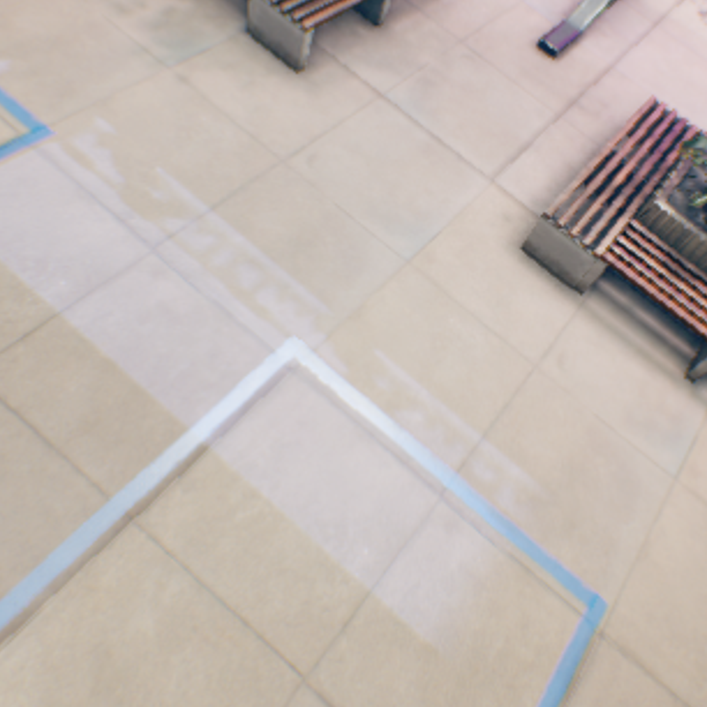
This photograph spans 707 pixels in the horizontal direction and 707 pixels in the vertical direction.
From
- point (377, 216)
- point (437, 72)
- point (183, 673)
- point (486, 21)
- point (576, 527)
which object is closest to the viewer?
point (183, 673)

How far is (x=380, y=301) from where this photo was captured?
6.47 metres

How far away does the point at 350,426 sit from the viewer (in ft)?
19.4

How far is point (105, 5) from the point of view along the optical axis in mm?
7381

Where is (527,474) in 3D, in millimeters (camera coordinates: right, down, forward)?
(1429, 948, 6010)

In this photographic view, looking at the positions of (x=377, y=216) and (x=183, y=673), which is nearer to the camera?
(x=183, y=673)

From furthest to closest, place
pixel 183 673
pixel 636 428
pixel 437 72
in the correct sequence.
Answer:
1. pixel 437 72
2. pixel 636 428
3. pixel 183 673

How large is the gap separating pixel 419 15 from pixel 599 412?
5.19 meters

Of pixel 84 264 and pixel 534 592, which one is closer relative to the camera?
pixel 534 592

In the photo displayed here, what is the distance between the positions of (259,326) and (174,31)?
3.45m

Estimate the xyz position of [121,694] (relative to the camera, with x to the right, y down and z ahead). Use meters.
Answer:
(-1.27, 1.91, 4.93)

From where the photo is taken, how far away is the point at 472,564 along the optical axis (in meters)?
5.62

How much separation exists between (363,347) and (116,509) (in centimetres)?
210

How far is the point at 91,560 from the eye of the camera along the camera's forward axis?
5210 millimetres

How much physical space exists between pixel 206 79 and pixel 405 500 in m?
4.43

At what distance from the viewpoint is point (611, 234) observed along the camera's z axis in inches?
258

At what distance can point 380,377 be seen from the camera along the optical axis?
20.2 ft

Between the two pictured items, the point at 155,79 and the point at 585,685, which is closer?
the point at 585,685

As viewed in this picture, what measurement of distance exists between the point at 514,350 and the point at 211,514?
2793 millimetres

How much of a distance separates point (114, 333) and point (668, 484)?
182 inches

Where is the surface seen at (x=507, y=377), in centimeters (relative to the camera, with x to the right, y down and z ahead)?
(135, 19, 637)

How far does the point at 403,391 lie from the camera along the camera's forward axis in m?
6.13

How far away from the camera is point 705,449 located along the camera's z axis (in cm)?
644
